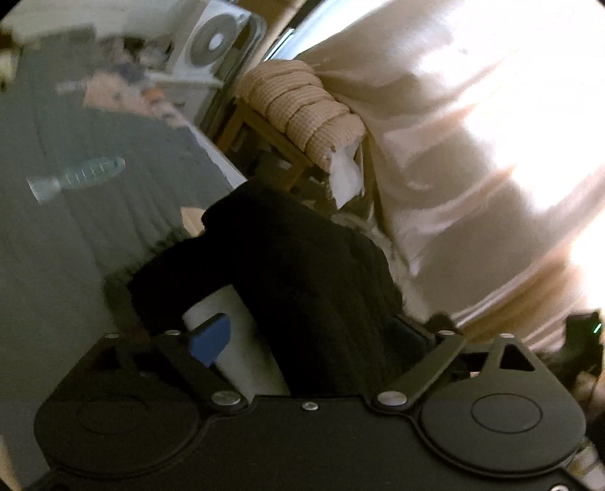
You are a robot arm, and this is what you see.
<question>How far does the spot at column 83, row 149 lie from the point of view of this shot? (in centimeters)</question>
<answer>31.7cm</answer>
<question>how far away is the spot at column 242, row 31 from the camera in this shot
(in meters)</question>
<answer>0.883m</answer>
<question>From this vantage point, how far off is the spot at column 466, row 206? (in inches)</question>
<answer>35.3in</answer>
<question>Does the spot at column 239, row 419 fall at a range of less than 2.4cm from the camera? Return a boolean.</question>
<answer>False</answer>
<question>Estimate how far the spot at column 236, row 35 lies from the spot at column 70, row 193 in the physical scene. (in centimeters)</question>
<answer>96.2cm</answer>
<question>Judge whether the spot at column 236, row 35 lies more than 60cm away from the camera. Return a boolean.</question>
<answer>True</answer>
